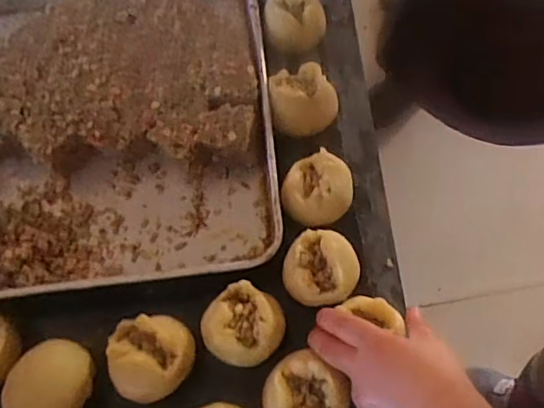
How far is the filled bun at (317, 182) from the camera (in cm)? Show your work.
Edges: (321, 147), (321, 227)
Physical span ≈ 8.3 cm
Span in pixels = 227 - 147 = 80 px
Focal length ≈ 540 px
Depth = focal length × physical span / span in pixels = 540 × 8.3 / 80 = 56.0 cm
